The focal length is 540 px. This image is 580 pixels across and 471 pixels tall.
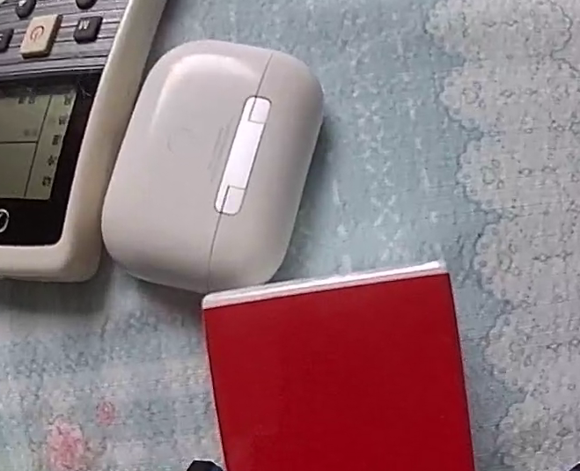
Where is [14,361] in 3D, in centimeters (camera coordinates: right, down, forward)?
(-7.6, 3.0, 13.0)

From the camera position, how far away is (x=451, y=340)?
0.08m

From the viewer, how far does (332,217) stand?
0.12 meters

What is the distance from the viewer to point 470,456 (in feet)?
0.25

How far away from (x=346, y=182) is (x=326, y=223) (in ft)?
0.04

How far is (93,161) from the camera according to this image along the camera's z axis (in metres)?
0.12

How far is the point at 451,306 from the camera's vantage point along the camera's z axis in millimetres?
82

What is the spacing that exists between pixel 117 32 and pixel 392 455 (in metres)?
0.11

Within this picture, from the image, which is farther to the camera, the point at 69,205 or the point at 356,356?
the point at 69,205

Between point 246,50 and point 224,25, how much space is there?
24 mm

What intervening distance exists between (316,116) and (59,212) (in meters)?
0.06

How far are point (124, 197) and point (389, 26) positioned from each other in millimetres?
77

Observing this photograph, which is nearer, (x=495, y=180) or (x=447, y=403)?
(x=447, y=403)

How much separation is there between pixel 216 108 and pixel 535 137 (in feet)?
0.25

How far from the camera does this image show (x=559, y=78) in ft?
0.40

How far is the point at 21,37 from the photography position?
130 mm

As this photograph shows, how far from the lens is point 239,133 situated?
0.376ft

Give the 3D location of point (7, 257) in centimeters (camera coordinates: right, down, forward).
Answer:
(-6.9, 0.2, 11.8)

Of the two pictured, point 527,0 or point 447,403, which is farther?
point 527,0

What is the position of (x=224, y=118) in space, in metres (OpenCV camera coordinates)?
(-0.015, -0.026, 0.116)

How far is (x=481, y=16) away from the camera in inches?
5.07
